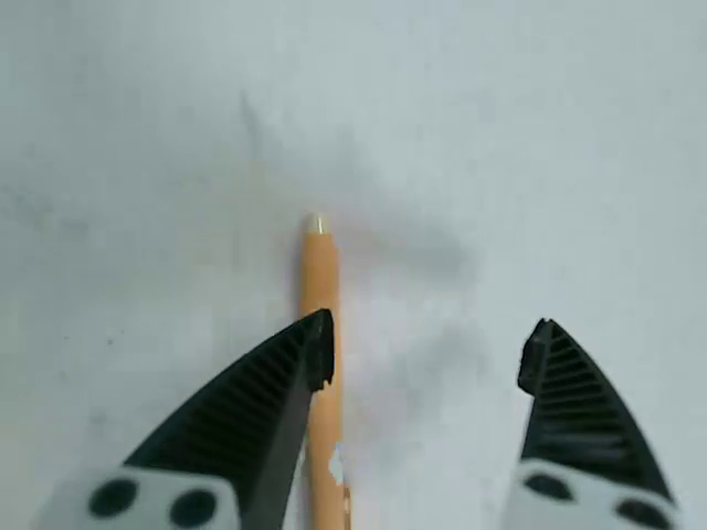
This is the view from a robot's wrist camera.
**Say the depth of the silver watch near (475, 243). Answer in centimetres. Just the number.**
can't see any silver watch

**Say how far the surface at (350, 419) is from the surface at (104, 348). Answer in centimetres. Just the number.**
7.9

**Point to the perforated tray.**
no perforated tray in view

